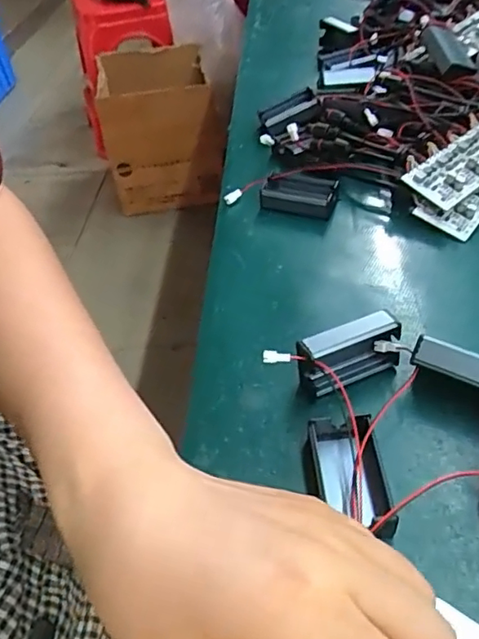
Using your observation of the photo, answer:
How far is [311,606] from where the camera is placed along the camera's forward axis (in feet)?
0.500

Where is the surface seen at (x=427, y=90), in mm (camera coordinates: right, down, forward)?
(150, -183, 434)

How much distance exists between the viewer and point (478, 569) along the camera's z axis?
0.731 ft

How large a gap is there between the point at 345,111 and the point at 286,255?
0.157 metres

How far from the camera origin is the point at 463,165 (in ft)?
1.259

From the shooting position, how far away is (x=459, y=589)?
216mm

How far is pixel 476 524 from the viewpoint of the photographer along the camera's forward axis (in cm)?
23.5

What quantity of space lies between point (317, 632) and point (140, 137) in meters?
1.374

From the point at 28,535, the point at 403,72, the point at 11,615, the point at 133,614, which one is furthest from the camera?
the point at 403,72

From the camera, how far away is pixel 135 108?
132.4cm

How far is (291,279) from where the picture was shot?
0.348 meters

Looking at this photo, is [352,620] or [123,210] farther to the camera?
[123,210]

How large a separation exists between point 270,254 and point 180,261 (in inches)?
49.64

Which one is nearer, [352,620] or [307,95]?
[352,620]

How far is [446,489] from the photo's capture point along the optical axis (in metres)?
0.246

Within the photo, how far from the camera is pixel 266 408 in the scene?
0.937 feet

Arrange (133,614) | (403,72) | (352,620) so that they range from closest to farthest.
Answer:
1. (352,620)
2. (133,614)
3. (403,72)

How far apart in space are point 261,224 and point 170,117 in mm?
1080

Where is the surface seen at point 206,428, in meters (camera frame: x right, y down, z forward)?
(-0.016, 0.053, 0.277)

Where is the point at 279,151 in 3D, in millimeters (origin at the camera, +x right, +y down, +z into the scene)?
(33, -138, 453)

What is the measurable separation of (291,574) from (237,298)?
0.663 ft

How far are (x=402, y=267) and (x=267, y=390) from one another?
0.134m

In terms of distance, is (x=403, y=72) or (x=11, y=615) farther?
(x=403, y=72)
